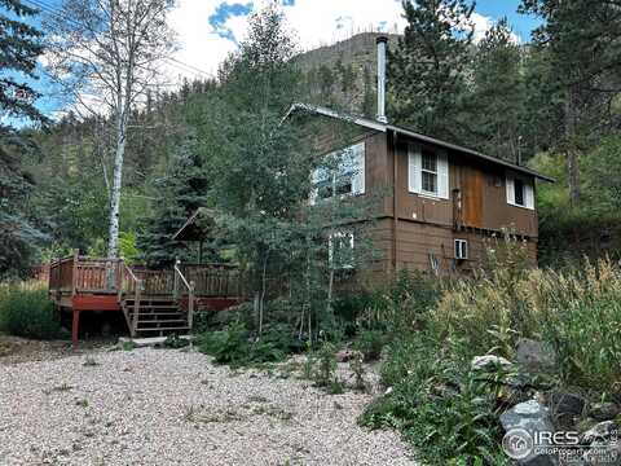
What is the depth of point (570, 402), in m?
3.752
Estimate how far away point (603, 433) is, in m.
3.402
